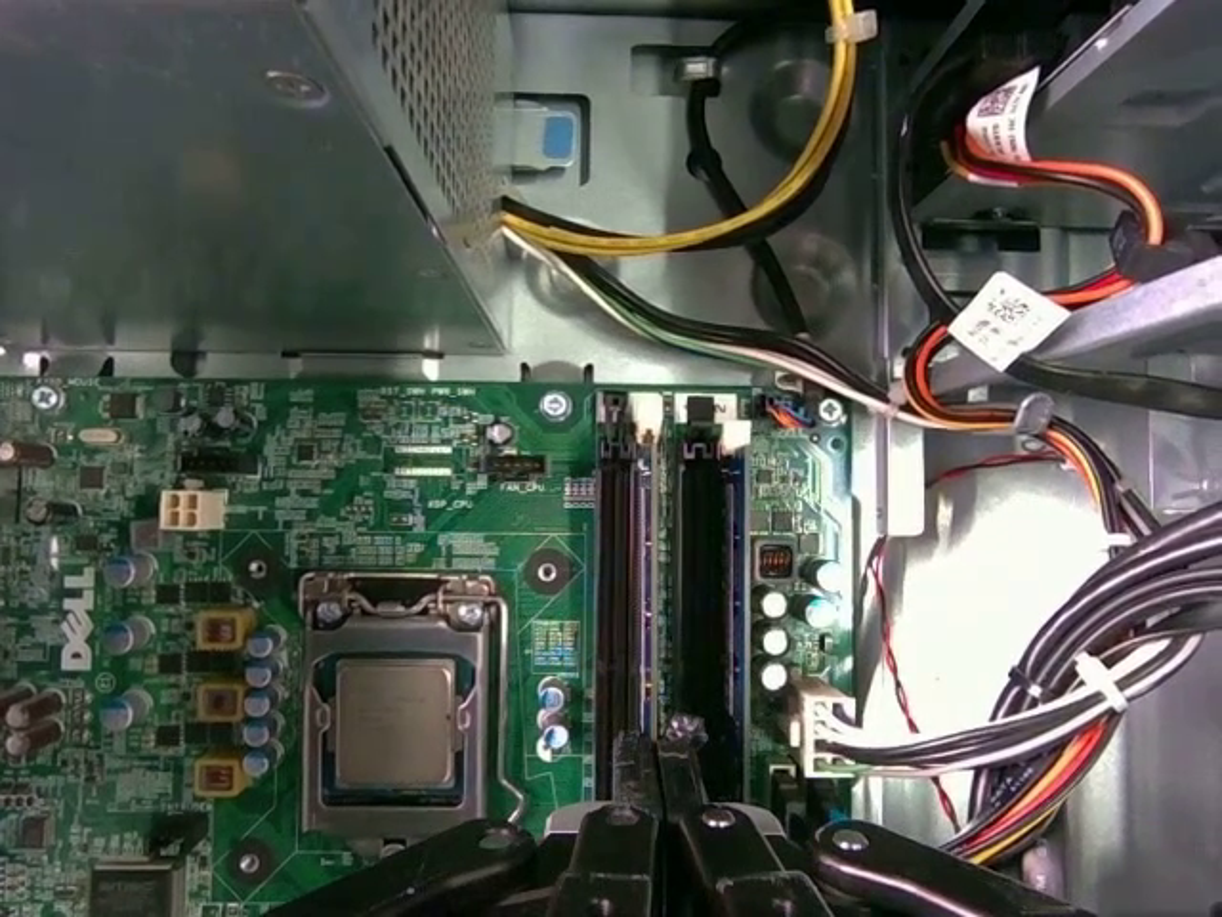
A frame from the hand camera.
Find the true width of the shiny square chip at x=392, y=717.
0.029 meters

How much distance separates the camera from the green board at x=384, y=480?
0.197 meters

Give an estimate of the distance between the shiny square chip at x=392, y=717 and the green board at x=384, y=480.
0.060 meters

Would you say the shiny square chip at x=392, y=717 or the big metal box at x=231, y=172 is farther from the camera?
the shiny square chip

